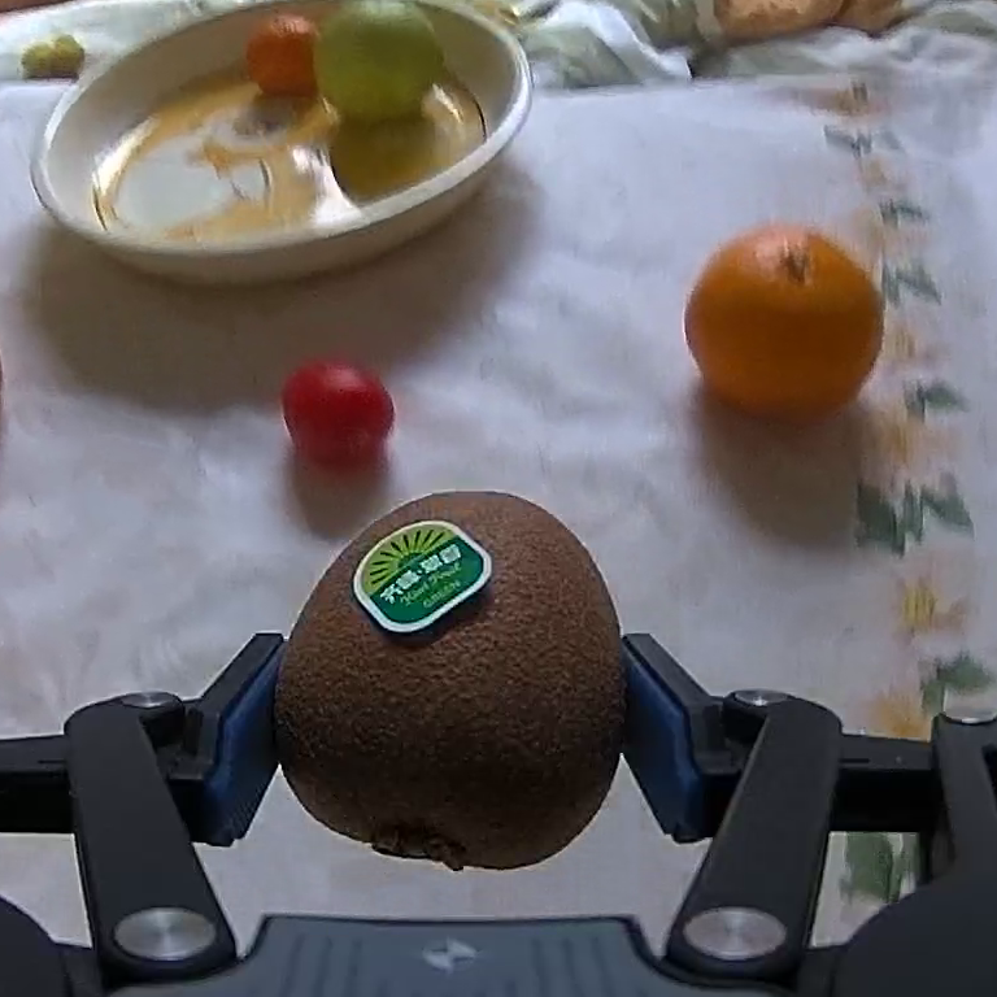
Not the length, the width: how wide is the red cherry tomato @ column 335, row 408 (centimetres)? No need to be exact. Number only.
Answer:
3
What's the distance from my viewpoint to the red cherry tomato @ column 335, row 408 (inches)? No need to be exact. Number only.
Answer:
10
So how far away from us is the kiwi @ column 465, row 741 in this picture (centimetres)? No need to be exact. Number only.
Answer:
11
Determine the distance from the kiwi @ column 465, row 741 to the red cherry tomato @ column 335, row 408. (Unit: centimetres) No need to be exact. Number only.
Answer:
16
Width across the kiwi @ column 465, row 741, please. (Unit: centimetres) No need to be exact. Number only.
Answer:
4
